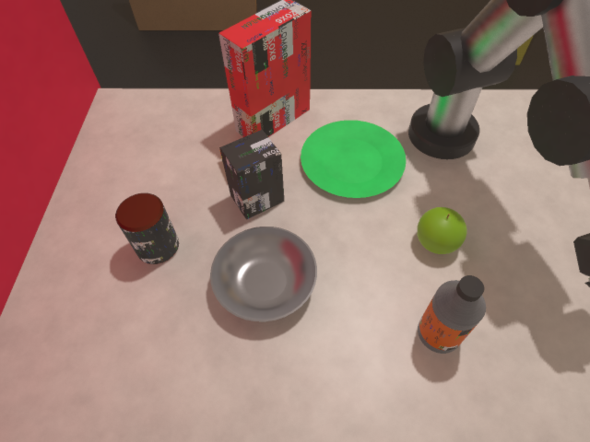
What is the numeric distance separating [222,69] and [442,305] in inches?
88.81

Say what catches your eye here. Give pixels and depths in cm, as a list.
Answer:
- bottle [452, 314]: 56.3 cm
- box [268, 67]: 78.7 cm
- bowl [264, 273]: 73.2 cm

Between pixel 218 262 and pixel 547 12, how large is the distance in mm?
562

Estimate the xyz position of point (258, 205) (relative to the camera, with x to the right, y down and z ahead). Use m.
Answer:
(-0.065, -0.027, 0.786)

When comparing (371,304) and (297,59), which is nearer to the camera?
(371,304)

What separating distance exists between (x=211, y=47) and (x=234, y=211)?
212.7 centimetres

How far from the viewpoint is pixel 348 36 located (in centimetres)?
267.2

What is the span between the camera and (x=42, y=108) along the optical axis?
2.645ft

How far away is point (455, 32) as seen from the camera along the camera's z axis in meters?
0.717

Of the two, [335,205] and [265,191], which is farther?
[335,205]

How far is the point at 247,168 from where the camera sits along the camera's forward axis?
0.697 metres

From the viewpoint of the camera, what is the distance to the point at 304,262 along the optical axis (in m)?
0.723

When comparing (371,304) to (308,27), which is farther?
(308,27)

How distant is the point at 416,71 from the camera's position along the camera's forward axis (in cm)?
247.1

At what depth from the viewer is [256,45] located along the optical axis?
73.4 centimetres

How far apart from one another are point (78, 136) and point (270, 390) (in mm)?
666

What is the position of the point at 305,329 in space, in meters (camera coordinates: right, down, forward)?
(0.016, 0.167, 0.681)

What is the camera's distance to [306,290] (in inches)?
27.22
